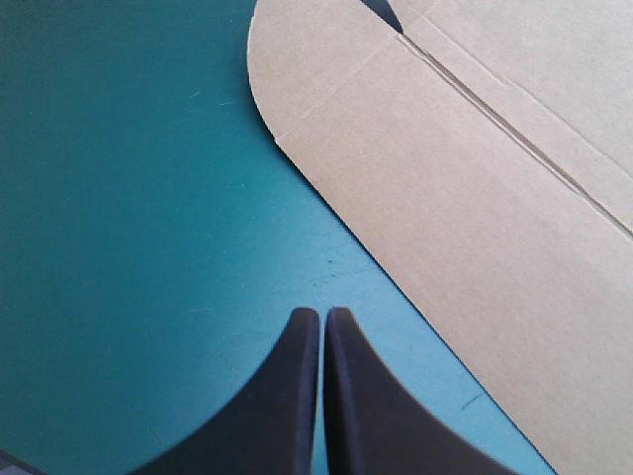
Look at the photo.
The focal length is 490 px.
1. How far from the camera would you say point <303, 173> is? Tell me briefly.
It's about 0.284 m away.
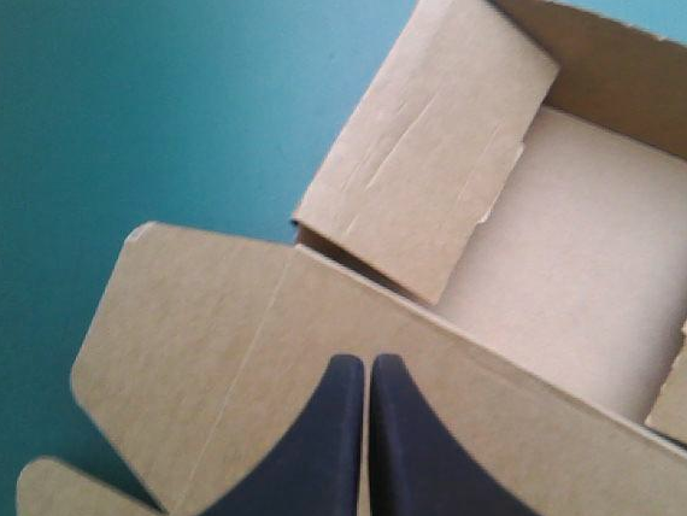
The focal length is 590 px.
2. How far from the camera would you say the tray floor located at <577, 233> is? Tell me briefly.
It's about 0.398 m away.
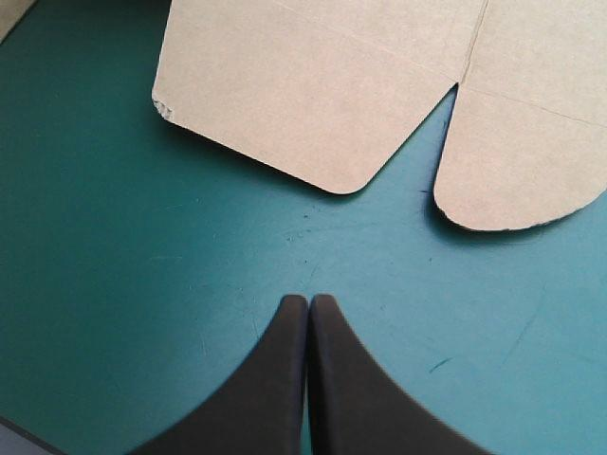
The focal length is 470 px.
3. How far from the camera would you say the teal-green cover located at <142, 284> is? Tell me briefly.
It's about 0.232 m away.
